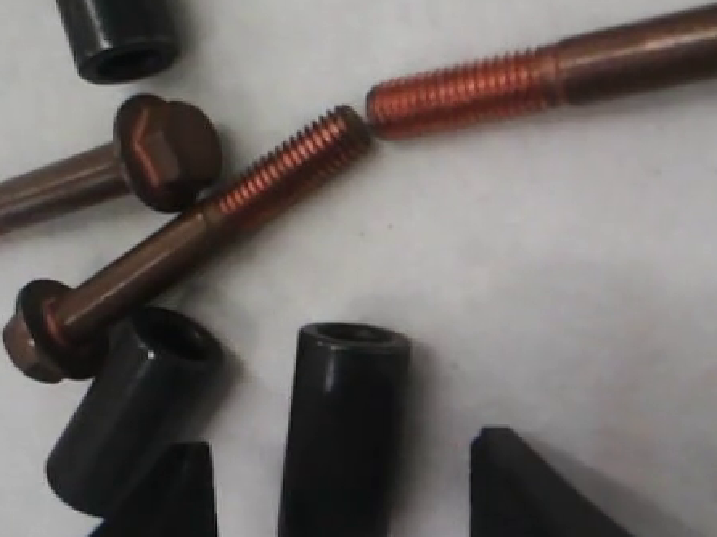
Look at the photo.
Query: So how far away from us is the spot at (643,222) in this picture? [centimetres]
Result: 11.0cm
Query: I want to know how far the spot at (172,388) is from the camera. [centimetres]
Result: 12.4cm
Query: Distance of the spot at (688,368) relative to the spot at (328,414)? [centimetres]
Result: 5.0cm
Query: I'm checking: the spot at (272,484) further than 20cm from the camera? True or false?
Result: False
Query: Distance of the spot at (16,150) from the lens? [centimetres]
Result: 14.5cm
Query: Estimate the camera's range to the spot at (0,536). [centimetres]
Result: 15.6cm
